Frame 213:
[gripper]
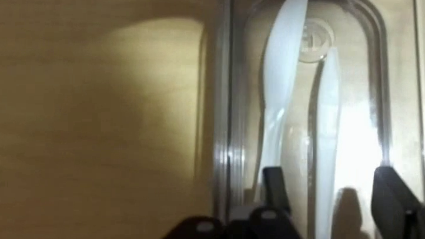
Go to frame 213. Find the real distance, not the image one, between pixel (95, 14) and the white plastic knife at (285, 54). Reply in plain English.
The direct distance between pixel (95, 14) and the white plastic knife at (285, 54) works out to 3.8 inches.
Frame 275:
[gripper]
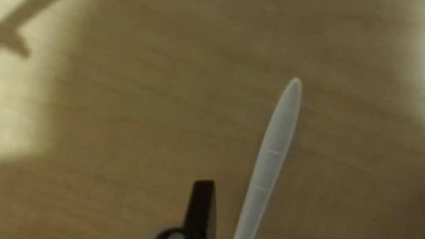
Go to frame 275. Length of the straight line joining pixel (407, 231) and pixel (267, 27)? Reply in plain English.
Between pixel (407, 231) and pixel (267, 27), the distance is 3.8 inches.
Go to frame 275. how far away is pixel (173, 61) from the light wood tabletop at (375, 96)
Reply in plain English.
In the real scene, the light wood tabletop at (375, 96) and pixel (173, 61) are separated by 3.3 inches, point to point.
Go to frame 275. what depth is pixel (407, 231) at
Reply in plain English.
Pixel (407, 231) is at a depth of 6.1 inches.
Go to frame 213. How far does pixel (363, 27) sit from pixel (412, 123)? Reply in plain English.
The segment joining pixel (412, 123) and pixel (363, 27) has a length of 2.1 inches.
